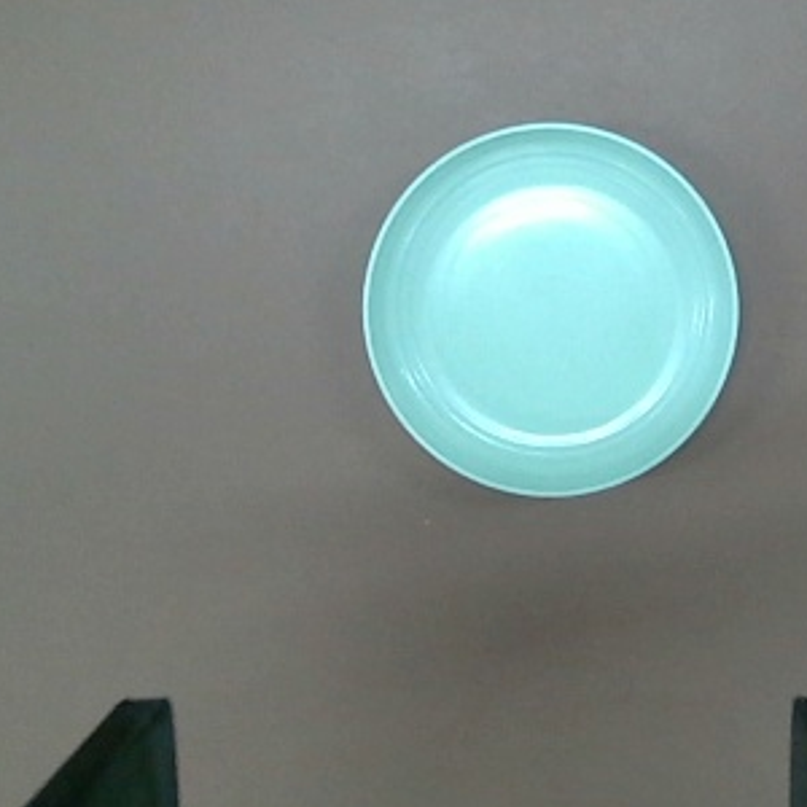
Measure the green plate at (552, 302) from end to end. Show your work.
Actual size ≈ 19.6 cm
Edges: (419, 441), (682, 178)
Size in the image = √((682 − 419)² + (441 − 178)²) = 372 px
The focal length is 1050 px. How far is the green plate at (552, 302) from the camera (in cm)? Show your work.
Depth = focal length × actual size / size in the image = 1050 × 19.6 / 372 = 55.3 cm
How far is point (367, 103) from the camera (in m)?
0.56
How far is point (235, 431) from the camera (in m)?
0.58
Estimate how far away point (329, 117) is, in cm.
56.5
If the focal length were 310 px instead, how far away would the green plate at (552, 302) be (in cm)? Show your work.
Depth = focal length × actual size / size in the image = 310 × 19.6 / 372 = 16.3 cm
